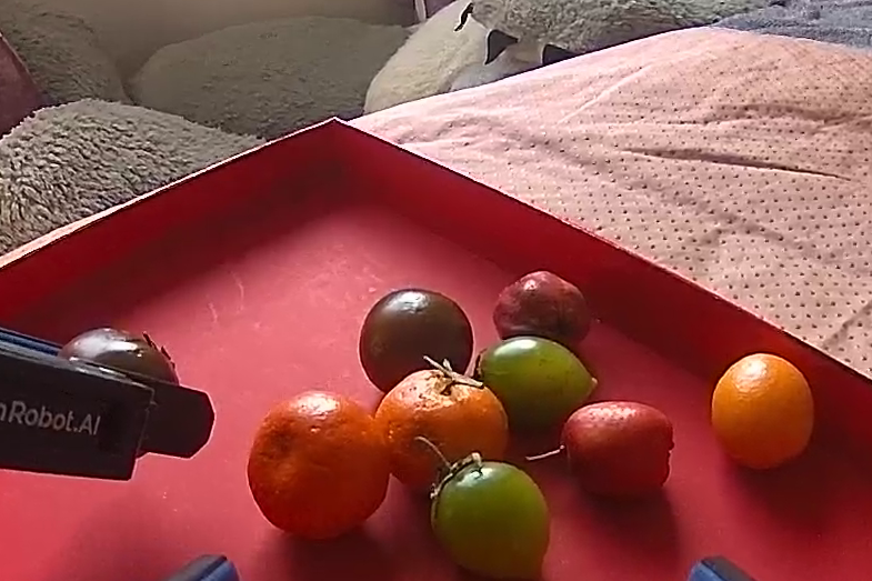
- Which wording, closer to or farther from, turns 'the green tomato at column 488, row 513 is ___ the lens than the grey plush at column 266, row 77' into an incorrect statement?
= farther from
- Turn this picture through a full turn: is the grey plush then on the right or left of it?
= left
- To crop this photo so the grey plush stays in but the green tomato at column 488, row 513 is cut off, which side should I trim from, left or right?
= right
- If an ultrasonic sensor beside the lens pinged both, which echo would return first: the grey plush or the green tomato at column 488, row 513?
= the green tomato
- Trimming the picture strip by strip from its top, does the grey plush survive longer than the green tomato at column 488, row 513?
= no
